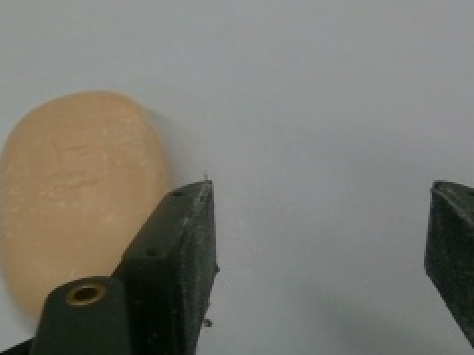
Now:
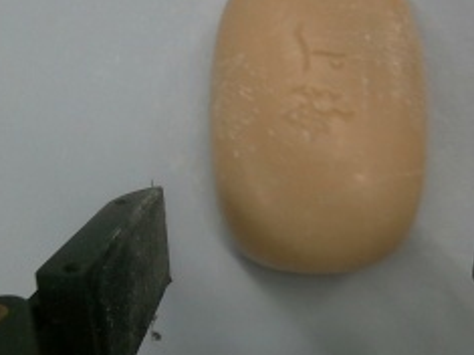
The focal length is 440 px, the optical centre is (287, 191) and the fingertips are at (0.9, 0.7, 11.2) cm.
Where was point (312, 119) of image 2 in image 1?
[65, 192]
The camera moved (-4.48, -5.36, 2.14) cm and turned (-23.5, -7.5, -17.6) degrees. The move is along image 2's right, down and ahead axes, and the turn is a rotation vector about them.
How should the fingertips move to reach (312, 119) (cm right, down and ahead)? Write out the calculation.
Match in image 1: (65, 192)
Lens distortion: small
Without the rotation = (65, 192) rotated by (23.5, 7.5, 17.6) degrees = (151, -57)
Disparity in y = -57 − 119 = -176 px
Pixels from centre = -57 − 191 = -248 px
Depth = (focal length × move down − pixels from centre × move ahead) ÷ disparity = (440 × (-5.36) − (-248) × 2.14) ÷ (-176) = (-2358.4 − (-530.72)) ÷ (-176) = -1827.68 ÷ (-176) = 10.4 cm
Right of the camera = (x − centre x) × depth ÷ focal length = (312 − 287) × 10.4 ÷ 440 = 0.6 cm
Down from the camera = (y − centre y) × depth ÷ focal length = (119 − 191) × 10.4 ÷ 440 = -1.7 cm
Offset = (right, down, depth) − fingertips = (0.6, -1.7, 10.4) − (0.9, 0.7, 11.2) = (-0.3, -2.4, -0.8) cm
If I closed now, would that point be between the fingertips? no
